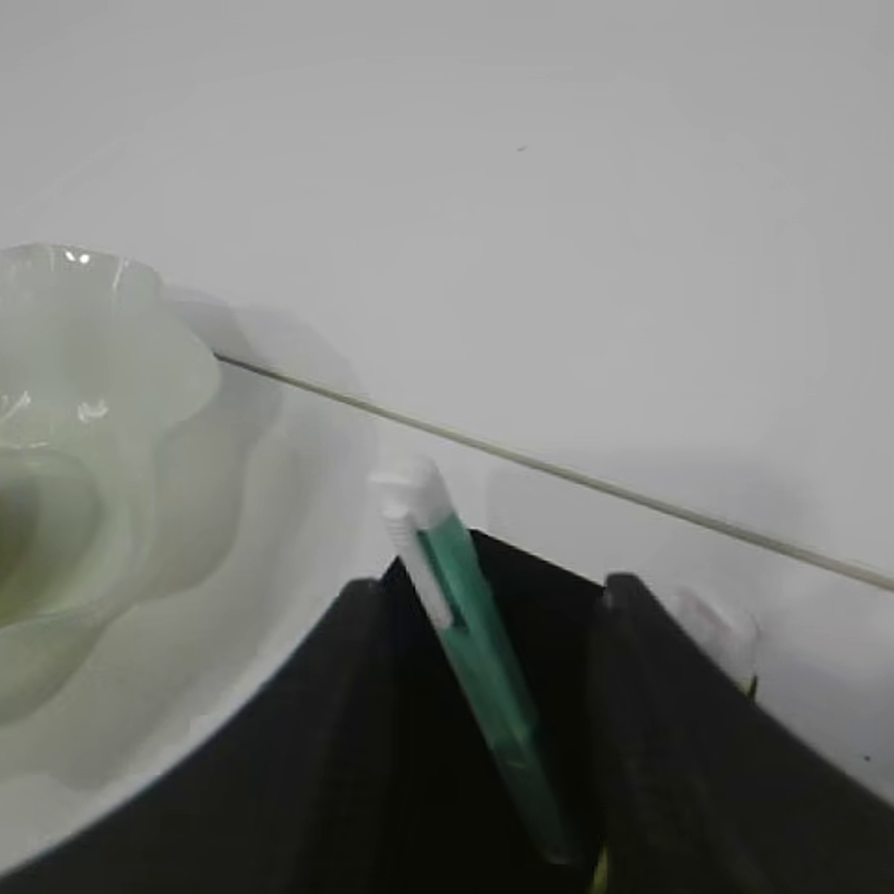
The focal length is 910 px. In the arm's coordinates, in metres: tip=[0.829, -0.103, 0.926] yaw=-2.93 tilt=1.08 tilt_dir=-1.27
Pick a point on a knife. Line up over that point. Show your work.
Knife: at (472, 636)
Where the gripper would land: (565, 822)
Gap right in the picture ~ -0.013 m
Gap up in the picture ~ 0.026 m
Picture right, in the arm's axes = (cos(yaw), sin(yaw)) = (cos(-2.93), sin(-2.93)) = (-0.978, -0.210)
Picture up, in the arm's axes = (-sin(yaw), cos(yaw)) = (0.210, -0.978)
Move = gap right * picture right + gap up * picture up = -0.013 * (-0.978, -0.210) + 0.026 * (0.210, -0.978) = (0.018, -0.023) m
Goal = tip + move = (0.829, -0.103) + (0.018, -0.023) = (0.847, -0.126) m
Length of the move = sqrt(0.018**2 + (-0.023)**2) = 0.029 m
Lined up before the move (within 0.02 m)? 0.029 >= 0.02, so no
